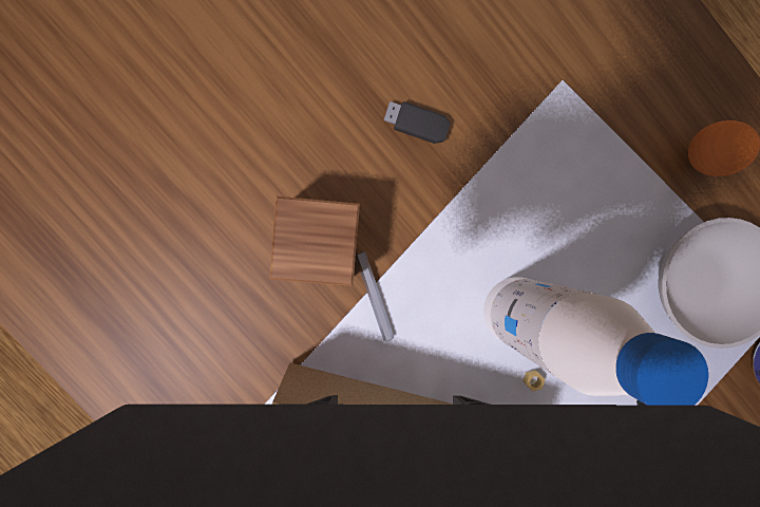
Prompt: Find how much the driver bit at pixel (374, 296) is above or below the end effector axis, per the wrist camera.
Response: up by 3.0 centimetres

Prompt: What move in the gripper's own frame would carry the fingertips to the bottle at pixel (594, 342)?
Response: right by 9.5 centimetres, then up by 1.7 centimetres, then forward by 3.1 centimetres

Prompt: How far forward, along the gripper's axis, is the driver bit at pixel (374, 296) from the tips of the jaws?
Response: 13.9 centimetres

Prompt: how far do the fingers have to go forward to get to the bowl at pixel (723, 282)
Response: 15.9 centimetres

